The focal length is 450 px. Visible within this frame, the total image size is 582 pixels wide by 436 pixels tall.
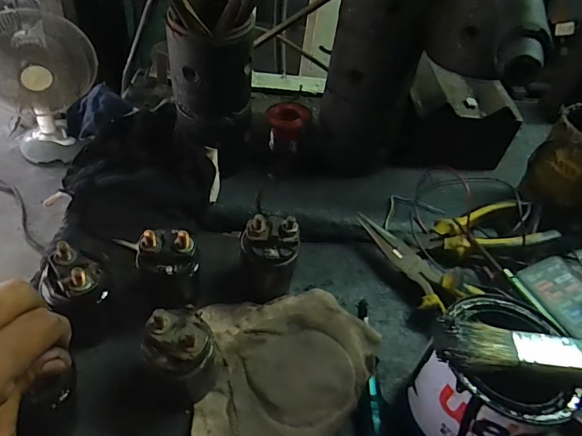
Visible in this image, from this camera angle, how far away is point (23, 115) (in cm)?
194.6

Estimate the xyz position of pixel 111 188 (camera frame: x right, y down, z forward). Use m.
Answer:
(-0.182, -0.030, 0.437)

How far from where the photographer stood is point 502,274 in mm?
437

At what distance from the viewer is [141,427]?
12.90 inches

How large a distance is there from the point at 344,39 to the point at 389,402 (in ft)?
1.103

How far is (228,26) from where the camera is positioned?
0.370 metres

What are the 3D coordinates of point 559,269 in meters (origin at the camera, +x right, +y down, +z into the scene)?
(0.251, 0.048, 0.444)

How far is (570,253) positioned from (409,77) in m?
0.244

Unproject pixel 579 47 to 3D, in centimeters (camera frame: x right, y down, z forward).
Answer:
(37.0, -22.1, 60.1)

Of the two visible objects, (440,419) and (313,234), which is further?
(313,234)

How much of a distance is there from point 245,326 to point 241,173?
0.191 m

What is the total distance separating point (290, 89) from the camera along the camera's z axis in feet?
2.027

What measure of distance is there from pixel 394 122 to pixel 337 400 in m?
0.295

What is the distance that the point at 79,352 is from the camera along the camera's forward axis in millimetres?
352

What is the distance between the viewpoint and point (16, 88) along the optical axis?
1.513m

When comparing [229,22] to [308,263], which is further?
[308,263]

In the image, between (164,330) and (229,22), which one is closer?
(164,330)

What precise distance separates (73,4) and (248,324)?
1776mm

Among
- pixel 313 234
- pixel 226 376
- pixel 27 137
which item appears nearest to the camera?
pixel 226 376

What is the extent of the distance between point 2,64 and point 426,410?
1.685 m

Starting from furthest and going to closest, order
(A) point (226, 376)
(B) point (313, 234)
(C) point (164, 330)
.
(B) point (313, 234) → (A) point (226, 376) → (C) point (164, 330)

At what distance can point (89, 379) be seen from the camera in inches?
13.52

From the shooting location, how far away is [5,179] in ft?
5.707
